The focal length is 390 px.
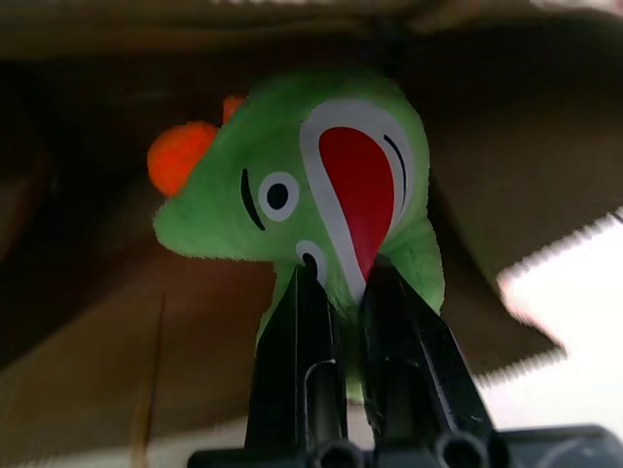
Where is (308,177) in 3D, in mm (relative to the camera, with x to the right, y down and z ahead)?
(0, -11, 76)

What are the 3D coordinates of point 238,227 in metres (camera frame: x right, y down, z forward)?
(-0.017, -0.002, 0.095)

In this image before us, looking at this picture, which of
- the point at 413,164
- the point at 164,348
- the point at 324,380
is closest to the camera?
the point at 324,380

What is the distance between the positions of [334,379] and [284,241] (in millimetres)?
33

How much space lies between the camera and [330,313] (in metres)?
0.070

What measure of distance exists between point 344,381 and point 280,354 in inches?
0.46

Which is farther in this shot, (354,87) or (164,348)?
(164,348)

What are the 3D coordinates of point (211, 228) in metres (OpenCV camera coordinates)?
(-0.025, -0.001, 0.104)

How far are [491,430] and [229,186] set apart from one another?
0.071m

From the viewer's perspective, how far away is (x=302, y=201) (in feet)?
0.255

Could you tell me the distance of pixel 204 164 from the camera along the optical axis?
10.4 cm

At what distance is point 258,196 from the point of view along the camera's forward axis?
0.280 ft

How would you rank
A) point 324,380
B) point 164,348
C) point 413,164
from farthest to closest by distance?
point 164,348 > point 413,164 > point 324,380

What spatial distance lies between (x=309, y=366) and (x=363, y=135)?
4.9cm

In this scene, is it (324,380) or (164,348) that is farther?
(164,348)

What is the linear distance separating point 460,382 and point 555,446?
0.046 ft

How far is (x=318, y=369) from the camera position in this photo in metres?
0.064

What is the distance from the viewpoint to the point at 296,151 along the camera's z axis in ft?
0.255

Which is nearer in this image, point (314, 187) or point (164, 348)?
point (314, 187)

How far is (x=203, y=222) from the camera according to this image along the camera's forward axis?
0.105 m

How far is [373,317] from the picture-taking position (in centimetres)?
7.0

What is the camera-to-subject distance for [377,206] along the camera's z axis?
7.9 cm

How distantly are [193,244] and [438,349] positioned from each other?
0.252ft
